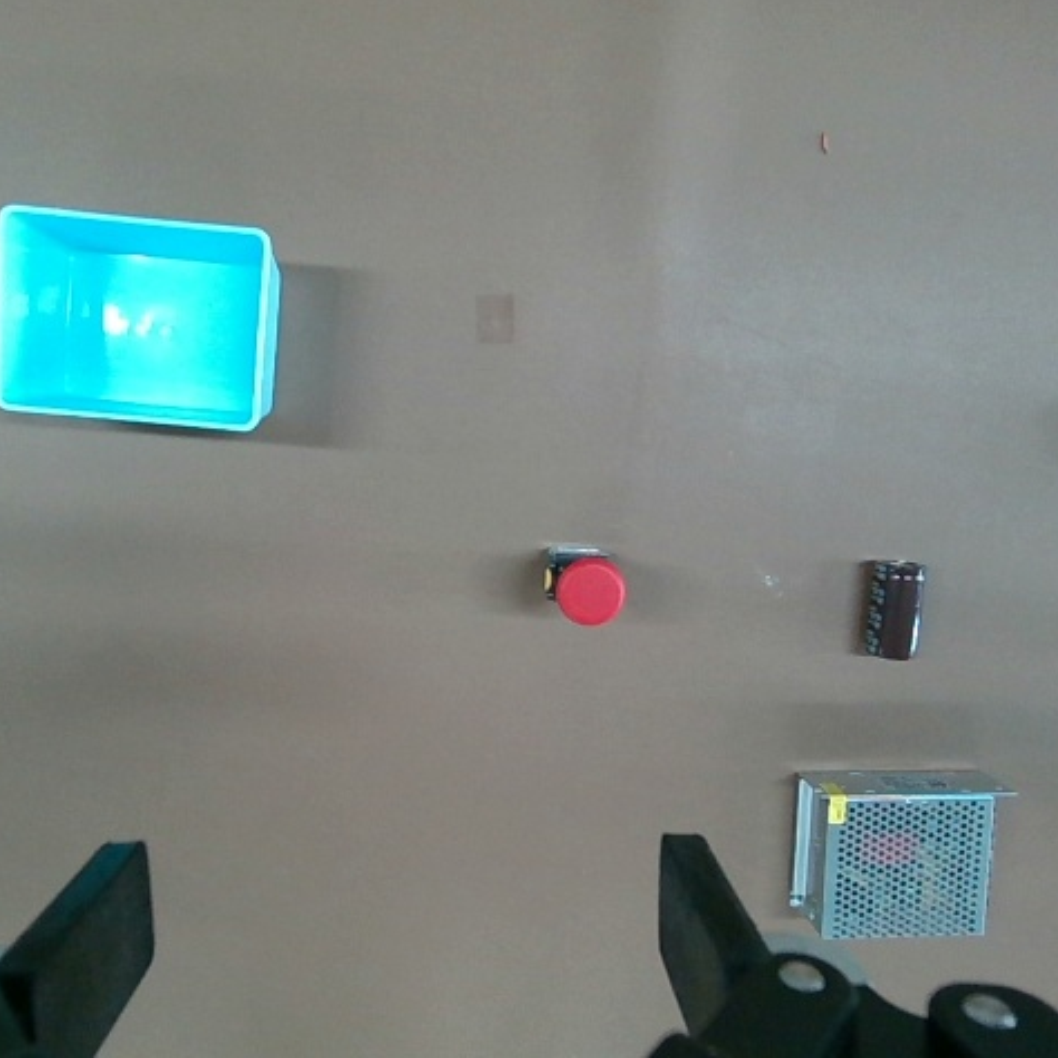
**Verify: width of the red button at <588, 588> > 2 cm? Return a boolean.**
true

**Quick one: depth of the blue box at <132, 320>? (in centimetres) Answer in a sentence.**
From where the picture was taken, the blue box at <132, 320> is about 53.3 cm away.

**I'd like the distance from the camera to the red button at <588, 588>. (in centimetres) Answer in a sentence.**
From the lens, the red button at <588, 588> is about 48.6 cm away.

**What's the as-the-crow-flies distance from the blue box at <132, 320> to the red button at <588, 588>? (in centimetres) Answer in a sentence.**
A string stretched from the blue box at <132, 320> to the red button at <588, 588> would measure 32.2 cm.

